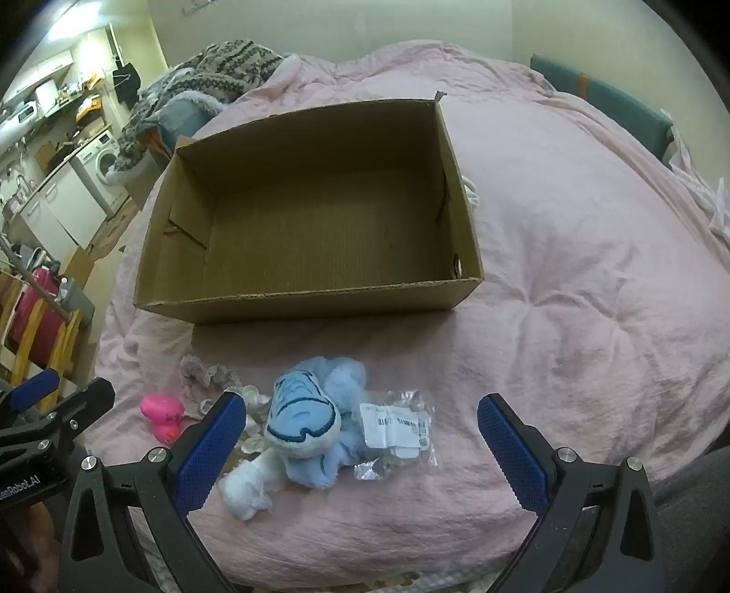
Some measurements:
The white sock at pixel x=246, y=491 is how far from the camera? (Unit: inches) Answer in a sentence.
The white sock at pixel x=246, y=491 has a depth from the camera of 6 inches.
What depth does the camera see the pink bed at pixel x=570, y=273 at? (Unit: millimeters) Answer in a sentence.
The z-distance from the camera to the pink bed at pixel x=570, y=273 is 248 millimeters.
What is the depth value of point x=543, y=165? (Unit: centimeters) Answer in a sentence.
From the lens, point x=543, y=165 is about 38 centimeters away.
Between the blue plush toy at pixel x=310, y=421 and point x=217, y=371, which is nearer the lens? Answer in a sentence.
Comparing point x=217, y=371 with the blue plush toy at pixel x=310, y=421, the nearer to the camera is the blue plush toy at pixel x=310, y=421.
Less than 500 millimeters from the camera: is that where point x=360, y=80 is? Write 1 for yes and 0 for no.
0
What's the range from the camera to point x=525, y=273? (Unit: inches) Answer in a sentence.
From the viewpoint of this photo, point x=525, y=273 is 10 inches away.
